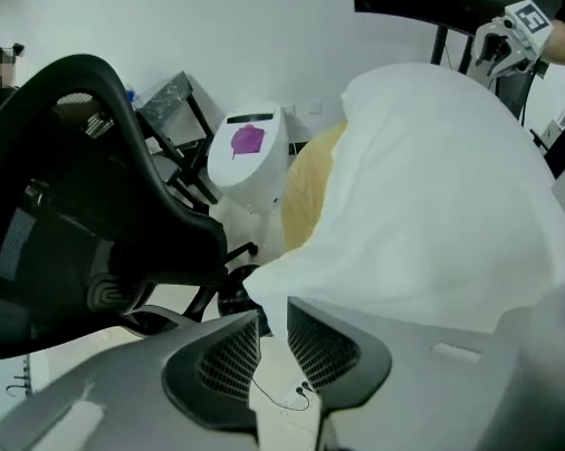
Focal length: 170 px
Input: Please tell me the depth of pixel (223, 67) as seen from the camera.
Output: 73.5 centimetres
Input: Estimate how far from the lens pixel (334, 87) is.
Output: 85.6 centimetres
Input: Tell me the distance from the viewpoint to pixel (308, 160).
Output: 36.6 centimetres
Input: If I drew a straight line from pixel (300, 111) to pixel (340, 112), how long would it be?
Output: 27.4 centimetres
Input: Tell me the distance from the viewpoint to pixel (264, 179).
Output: 84.7 centimetres
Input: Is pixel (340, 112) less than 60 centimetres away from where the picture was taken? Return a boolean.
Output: False
